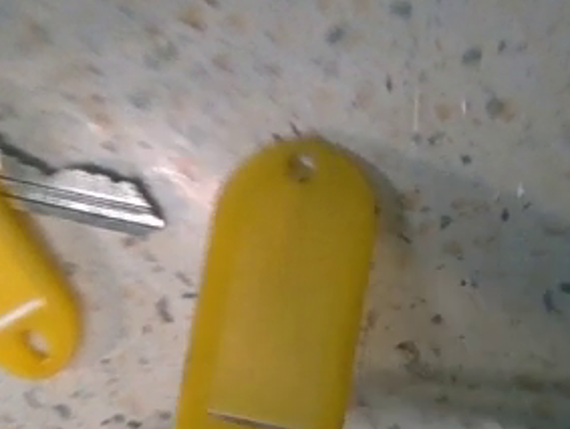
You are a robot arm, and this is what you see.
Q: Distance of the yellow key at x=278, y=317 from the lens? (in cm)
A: 9.7 cm from the camera.
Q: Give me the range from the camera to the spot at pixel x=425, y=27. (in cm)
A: Looks like 9.5 cm.
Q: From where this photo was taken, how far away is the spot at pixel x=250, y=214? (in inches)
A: The depth is 3.9 in.
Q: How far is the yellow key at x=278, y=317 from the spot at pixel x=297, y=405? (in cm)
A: Approximately 1.1 cm.
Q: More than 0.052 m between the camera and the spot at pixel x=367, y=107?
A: yes
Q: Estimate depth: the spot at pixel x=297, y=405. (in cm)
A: The depth is 9.5 cm.
